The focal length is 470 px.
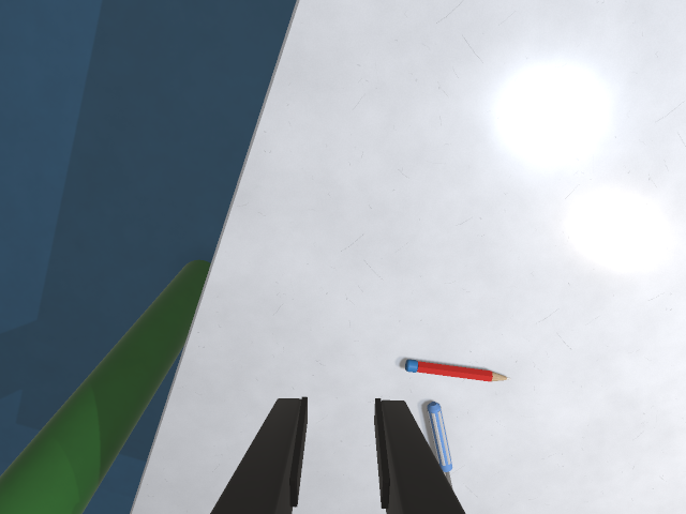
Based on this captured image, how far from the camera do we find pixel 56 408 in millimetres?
1178

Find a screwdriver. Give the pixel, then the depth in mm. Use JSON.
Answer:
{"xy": [440, 438], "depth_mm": 389}

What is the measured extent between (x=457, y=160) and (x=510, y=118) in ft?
0.143

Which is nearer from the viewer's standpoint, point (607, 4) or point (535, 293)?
point (607, 4)

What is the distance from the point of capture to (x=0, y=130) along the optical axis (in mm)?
955

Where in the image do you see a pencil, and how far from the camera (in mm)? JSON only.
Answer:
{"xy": [452, 371], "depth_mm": 370}

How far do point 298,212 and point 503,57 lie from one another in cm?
16.9

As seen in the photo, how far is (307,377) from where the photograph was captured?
382mm

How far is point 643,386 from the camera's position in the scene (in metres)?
0.387

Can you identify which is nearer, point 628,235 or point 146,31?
point 628,235

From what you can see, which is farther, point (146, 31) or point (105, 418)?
point (146, 31)

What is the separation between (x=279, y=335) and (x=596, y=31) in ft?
0.987

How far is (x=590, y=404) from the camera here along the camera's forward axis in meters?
0.393

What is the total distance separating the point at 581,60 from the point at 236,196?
0.803 feet

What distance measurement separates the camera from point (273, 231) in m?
0.341

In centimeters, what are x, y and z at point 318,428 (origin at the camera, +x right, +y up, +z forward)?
(-2.0, -14.5, 39.9)

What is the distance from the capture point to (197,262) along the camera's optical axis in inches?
40.67

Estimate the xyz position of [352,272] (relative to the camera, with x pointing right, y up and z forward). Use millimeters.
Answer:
(7, -12, 352)

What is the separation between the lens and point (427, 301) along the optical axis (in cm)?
36.0
